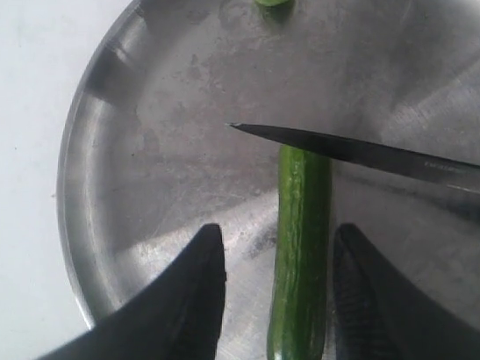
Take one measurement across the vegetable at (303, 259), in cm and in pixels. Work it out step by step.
Actual size ≈ 2.1 cm
Endpoints: (275, 257), (326, 261)
Size in pixels = √((326 - 275)² + (261 - 257)²) = 51 px
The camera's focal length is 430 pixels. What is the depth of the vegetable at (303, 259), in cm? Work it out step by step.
Distance from the camera = focal length · actual size / size in pixels = 430 · 2.1 / 51 = 17.7 cm
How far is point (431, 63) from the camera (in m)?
0.215
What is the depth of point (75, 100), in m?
0.223
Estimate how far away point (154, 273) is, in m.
0.202
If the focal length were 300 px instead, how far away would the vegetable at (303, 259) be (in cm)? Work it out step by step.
Distance from the camera = focal length · actual size / size in pixels = 300 · 2.1 / 51 = 12.4 cm
